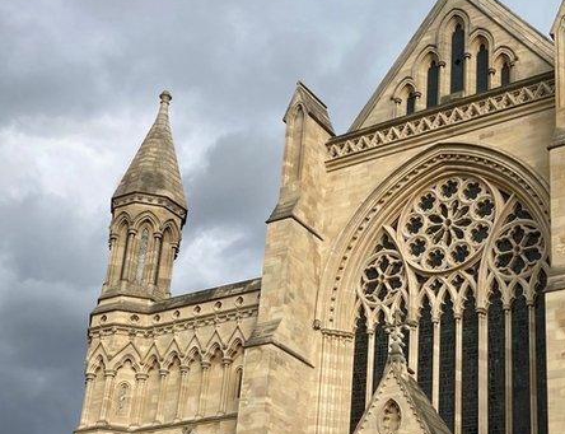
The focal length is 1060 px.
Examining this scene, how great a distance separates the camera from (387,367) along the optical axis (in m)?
23.3

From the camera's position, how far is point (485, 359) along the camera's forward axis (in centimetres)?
2523

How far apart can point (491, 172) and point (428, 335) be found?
14.8 feet

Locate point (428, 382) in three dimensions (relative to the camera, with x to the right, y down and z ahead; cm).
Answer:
(363, 411, 2602)

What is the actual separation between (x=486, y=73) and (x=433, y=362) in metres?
8.98

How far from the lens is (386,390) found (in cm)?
2287

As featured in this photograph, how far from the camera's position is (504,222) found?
87.4 feet

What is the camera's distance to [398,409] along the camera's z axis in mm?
22551

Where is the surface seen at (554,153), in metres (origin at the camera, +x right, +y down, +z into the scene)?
(6.24, -1.46, 24.30)

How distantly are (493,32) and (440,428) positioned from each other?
42.2 feet

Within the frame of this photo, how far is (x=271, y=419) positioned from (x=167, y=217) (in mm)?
9862

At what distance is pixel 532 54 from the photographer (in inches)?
1145

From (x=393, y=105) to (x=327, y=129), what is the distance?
214cm

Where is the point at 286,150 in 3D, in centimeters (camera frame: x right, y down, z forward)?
(13, -182, 2982)

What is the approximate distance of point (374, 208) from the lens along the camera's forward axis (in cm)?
2901

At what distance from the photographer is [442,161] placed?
28.3 m

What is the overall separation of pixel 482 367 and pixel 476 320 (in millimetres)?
1354

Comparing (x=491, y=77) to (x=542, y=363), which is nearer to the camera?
(x=542, y=363)

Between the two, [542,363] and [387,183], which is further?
[387,183]

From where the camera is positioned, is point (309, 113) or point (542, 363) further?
point (309, 113)

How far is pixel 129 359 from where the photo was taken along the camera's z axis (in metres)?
31.1
